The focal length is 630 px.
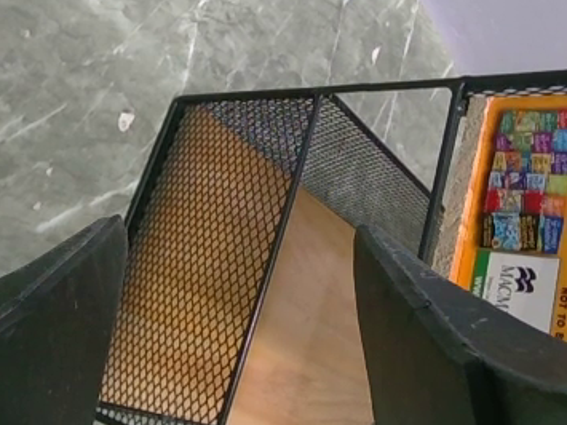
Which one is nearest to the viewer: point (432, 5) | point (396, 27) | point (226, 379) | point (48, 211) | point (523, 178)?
point (523, 178)

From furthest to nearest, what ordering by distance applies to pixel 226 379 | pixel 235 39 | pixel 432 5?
pixel 432 5 → pixel 235 39 → pixel 226 379

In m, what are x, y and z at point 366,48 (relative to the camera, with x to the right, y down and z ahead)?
(0.064, -0.127, 0.478)

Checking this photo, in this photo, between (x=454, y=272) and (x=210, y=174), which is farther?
(x=210, y=174)

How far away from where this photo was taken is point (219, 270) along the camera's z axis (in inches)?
10.51

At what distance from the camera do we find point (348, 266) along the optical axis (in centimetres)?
45.7

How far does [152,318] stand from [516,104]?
175mm

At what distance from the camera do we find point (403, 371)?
0.103 metres

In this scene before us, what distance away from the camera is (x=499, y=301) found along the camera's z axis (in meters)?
0.210

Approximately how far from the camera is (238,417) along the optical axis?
37.5 cm

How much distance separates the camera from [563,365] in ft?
0.236

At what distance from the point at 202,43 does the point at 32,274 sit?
0.840 feet

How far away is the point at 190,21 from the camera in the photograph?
0.331 meters

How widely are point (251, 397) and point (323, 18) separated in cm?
25.4

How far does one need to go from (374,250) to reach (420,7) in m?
0.473

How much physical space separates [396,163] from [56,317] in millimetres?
256

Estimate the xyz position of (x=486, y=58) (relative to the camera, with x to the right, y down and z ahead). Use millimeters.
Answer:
(202, -154, 620)

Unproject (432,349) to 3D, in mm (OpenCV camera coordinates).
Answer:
(20, 18, 85)

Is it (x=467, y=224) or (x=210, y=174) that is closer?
(x=467, y=224)

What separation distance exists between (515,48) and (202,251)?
0.444 metres

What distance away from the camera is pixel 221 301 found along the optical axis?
26.1cm

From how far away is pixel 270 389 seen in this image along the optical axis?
1.303 ft

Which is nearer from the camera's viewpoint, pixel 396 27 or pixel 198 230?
pixel 198 230
